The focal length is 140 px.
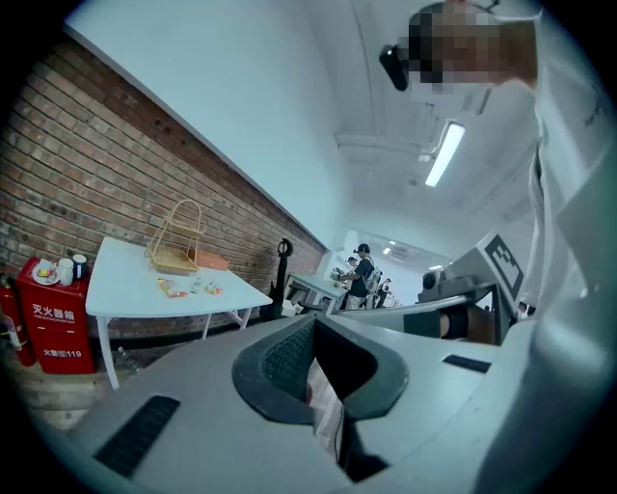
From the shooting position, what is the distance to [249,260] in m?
1.354

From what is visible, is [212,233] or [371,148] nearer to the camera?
[212,233]

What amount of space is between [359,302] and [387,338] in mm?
2523

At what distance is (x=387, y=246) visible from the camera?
169.21 inches

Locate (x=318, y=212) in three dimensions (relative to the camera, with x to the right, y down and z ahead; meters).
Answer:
(0.121, -0.459, 2.060)

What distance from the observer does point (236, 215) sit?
3.564ft

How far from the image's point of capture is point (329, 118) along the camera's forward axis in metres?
1.484

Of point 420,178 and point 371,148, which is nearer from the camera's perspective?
point 371,148

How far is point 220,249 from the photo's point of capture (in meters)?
1.037

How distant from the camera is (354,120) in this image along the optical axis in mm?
1687

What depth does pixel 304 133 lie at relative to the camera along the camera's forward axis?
1.231 m

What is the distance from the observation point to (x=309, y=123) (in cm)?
123.9

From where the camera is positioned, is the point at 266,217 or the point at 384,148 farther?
the point at 384,148

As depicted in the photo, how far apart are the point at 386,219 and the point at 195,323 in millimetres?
3526

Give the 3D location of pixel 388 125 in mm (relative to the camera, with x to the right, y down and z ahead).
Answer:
(1085, -1658, 1550)

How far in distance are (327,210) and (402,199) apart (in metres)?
1.962

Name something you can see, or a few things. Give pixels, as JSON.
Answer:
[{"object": "desk", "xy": [134, 285]}]

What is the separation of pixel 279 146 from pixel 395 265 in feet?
14.899
